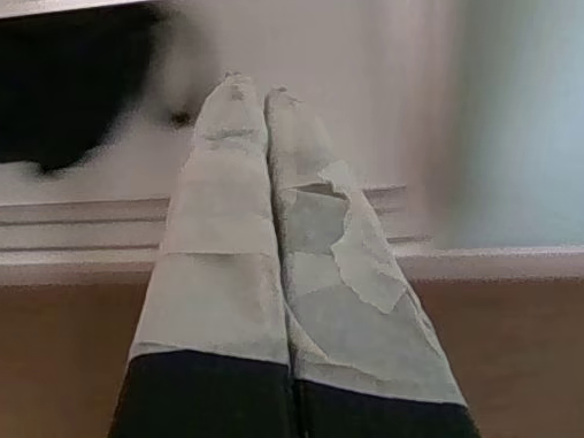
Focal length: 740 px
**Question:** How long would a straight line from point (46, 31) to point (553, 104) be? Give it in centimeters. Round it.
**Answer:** 76 centimeters

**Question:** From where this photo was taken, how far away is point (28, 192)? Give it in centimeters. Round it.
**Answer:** 109 centimeters

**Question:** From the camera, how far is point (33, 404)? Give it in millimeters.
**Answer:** 1050 millimeters

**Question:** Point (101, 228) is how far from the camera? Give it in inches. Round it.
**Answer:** 42 inches

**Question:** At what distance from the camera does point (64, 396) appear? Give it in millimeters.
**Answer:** 1050 millimeters

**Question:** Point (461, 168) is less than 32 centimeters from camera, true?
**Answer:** Nope

